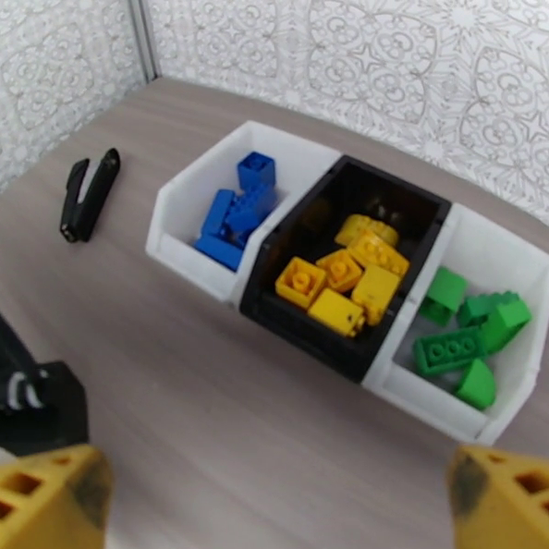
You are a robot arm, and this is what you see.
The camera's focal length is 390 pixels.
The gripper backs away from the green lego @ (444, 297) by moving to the left.
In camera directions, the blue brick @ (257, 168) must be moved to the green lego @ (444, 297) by 17cm right, 14cm down and 10cm back.
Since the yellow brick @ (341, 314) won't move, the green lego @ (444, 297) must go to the left in the image to meet it.
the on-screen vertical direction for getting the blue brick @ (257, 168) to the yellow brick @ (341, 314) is down
